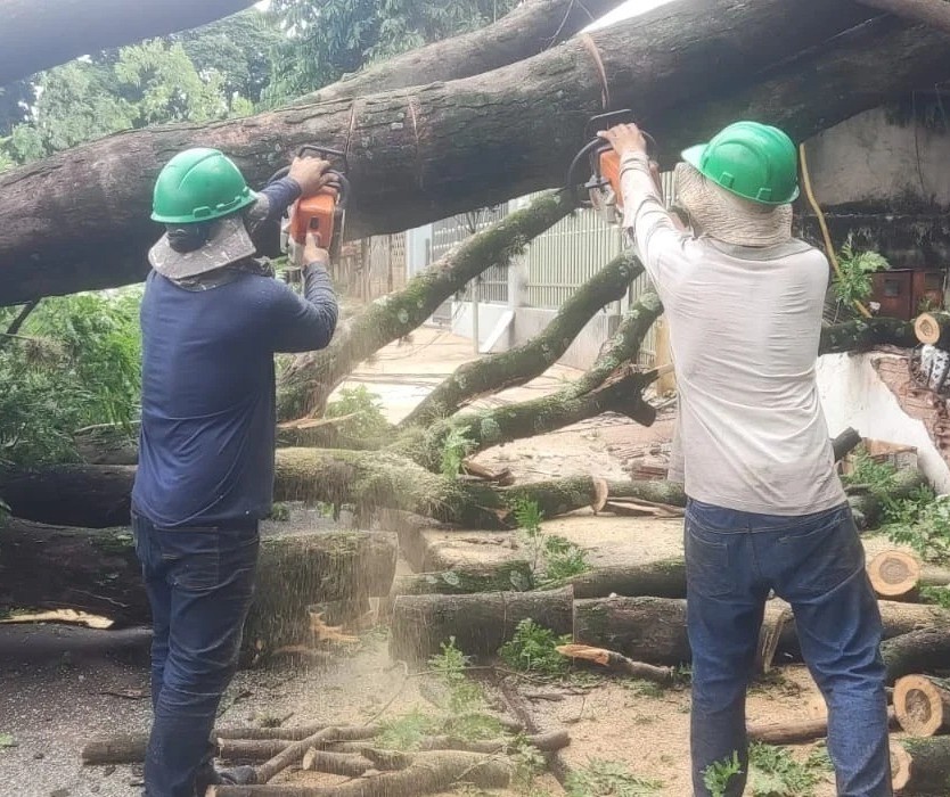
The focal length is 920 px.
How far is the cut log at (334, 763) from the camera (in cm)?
316.8
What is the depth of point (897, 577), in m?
4.566
